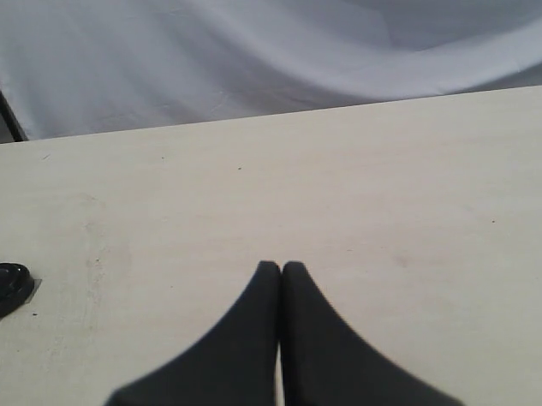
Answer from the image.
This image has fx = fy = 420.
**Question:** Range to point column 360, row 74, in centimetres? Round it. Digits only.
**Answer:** 120

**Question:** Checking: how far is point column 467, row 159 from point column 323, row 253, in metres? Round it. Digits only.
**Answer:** 0.23

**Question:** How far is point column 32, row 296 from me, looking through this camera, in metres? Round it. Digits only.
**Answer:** 0.40

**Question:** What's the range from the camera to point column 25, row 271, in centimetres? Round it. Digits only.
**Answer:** 41

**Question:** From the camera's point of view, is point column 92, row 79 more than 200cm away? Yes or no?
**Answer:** No

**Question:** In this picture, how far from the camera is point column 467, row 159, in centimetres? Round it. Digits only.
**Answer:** 50

